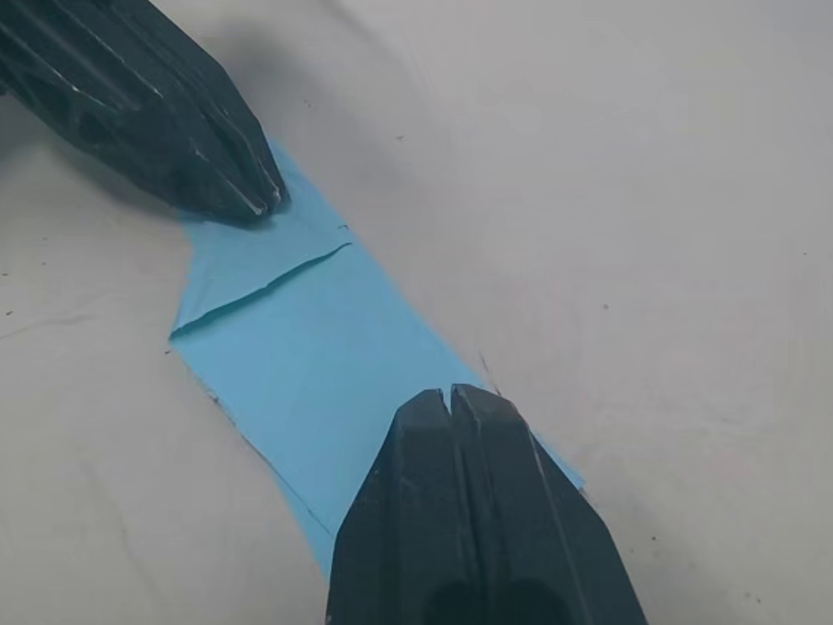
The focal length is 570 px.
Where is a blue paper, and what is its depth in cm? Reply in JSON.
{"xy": [295, 327], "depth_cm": 10.9}
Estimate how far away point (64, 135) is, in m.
0.119
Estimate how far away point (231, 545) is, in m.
0.088
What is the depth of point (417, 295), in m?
0.114
